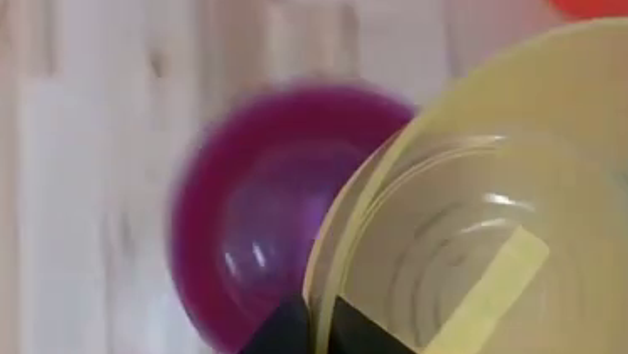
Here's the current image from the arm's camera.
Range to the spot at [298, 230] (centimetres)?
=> 24.6 centimetres.
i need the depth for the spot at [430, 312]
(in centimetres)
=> 13.5 centimetres.
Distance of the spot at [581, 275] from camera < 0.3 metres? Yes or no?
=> Yes.
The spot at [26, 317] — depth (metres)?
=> 0.248 metres.
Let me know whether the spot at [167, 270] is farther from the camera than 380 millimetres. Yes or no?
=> No.
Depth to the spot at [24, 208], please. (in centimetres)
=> 25.8 centimetres.
